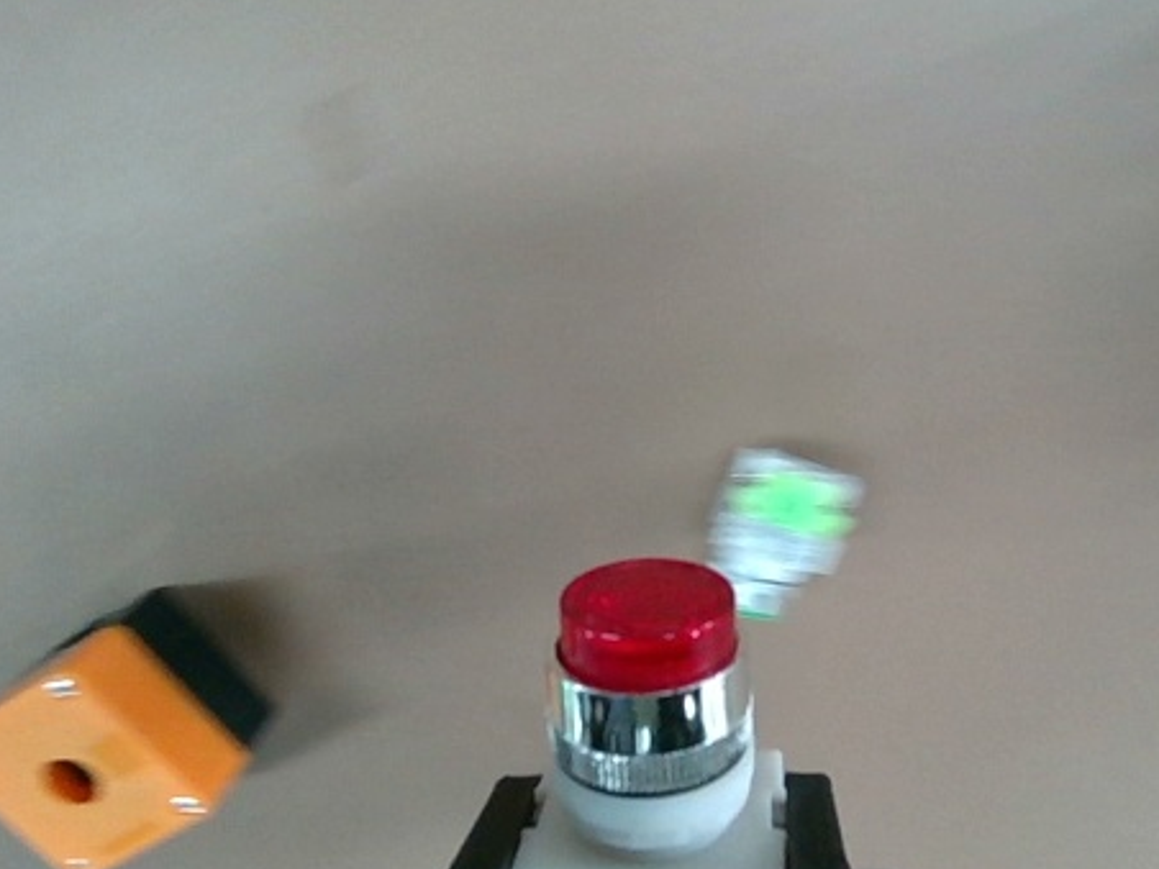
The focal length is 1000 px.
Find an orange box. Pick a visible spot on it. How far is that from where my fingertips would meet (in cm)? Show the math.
Where the fingertips would meet: at (663, 830), depth: about 16.4 cm
Orange box: at (91, 739), depth: about 36.5 cm
Ahead = object depth - fingertip depth = 36.5 - 16.4 = 20.1 cm
Right of the fingertips: about -22.5 cm
Down from the fingertips: about 4.3 cm
Total distance = sqrt(ahead^2 + right^2 + down^2) = sqrt(20.1^2 + (-22.5)^2 + 4.3^2) = 30.5 cm
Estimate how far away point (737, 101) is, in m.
0.339
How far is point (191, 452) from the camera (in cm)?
39.0
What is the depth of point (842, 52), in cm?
33.3
